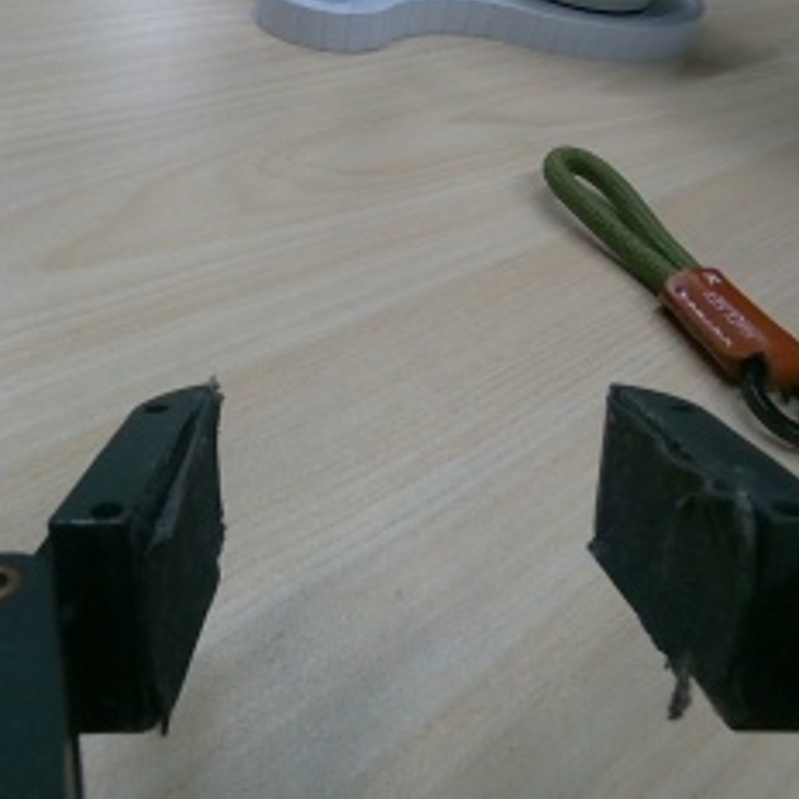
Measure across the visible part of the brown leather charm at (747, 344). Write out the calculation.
Physical span ≈ 4.2 cm
Endpoints: (673, 277), (796, 388)
Apparent span = √((796 − 673)² + (388 − 277)²) = 166 px
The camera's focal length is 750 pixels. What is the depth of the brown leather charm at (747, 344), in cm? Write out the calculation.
Distance = focal length × physical span / apparent span = 750 × 4.2 / 166 = 19.0 cm
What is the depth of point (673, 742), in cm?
12.2
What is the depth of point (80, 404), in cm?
15.1
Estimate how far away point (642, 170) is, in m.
0.267
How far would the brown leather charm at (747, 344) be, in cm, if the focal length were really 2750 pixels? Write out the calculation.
Distance = focal length × physical span / apparent span = 2750 × 4.2 / 166 = 69.6 cm
